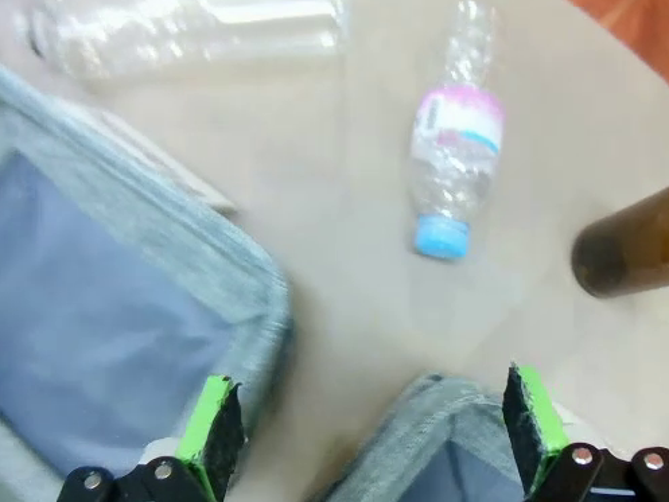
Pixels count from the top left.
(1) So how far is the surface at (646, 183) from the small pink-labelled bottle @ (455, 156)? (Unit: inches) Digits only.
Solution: 7.1
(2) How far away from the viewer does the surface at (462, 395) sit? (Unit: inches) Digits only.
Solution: 8.5
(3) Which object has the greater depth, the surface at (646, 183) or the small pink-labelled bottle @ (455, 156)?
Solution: surface at (646, 183)
